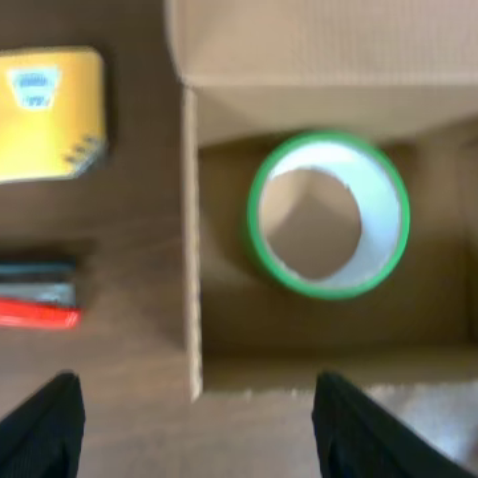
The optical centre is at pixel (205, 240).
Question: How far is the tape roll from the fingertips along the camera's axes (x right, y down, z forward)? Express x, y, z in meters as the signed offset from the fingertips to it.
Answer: [0.077, -0.085, 0.161]

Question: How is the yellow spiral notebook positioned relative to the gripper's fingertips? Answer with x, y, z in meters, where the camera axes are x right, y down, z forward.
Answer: [-0.103, -0.129, 0.172]

